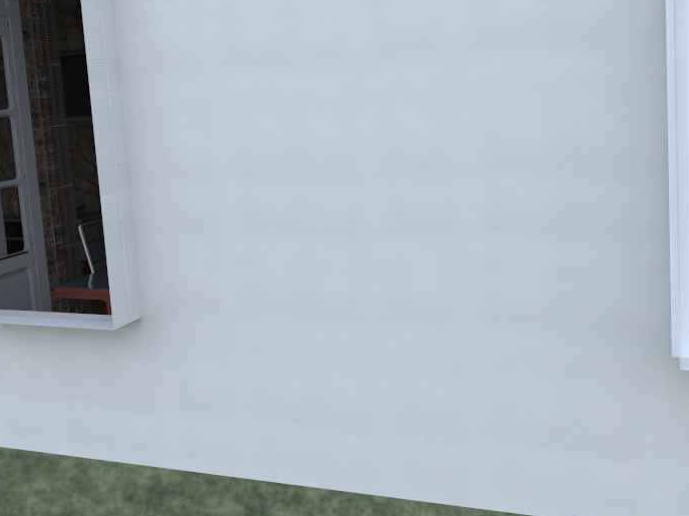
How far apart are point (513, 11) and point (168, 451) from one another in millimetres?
2419

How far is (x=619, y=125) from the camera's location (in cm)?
302

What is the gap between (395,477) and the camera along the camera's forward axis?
3.64m

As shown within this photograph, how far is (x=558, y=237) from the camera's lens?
3184 mm

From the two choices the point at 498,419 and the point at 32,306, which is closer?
the point at 498,419

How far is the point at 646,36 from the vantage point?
2.93 meters

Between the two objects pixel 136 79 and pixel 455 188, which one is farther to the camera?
pixel 136 79

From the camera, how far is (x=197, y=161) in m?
3.68

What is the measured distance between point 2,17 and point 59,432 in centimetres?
260

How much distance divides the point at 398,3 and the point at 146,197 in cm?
139

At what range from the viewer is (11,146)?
364 inches

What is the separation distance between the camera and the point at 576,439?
3.32m

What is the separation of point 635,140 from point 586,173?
200 millimetres

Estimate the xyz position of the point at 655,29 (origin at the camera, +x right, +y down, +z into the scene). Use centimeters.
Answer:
(104, -76, 291)

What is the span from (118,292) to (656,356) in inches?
84.9

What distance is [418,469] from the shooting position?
11.8 ft

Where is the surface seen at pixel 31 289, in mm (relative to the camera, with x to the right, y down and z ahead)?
(-1977, 195, 5629)

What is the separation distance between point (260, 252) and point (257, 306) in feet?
0.75

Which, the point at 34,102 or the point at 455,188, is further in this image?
the point at 34,102

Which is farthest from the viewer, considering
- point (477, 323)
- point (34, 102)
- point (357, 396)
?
point (34, 102)

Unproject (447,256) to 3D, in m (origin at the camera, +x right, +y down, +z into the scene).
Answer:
(0.39, 0.00, 3.36)

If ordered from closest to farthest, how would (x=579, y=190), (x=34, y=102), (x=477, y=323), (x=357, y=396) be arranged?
(x=579, y=190) < (x=477, y=323) < (x=357, y=396) < (x=34, y=102)

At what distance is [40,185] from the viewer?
5642 mm
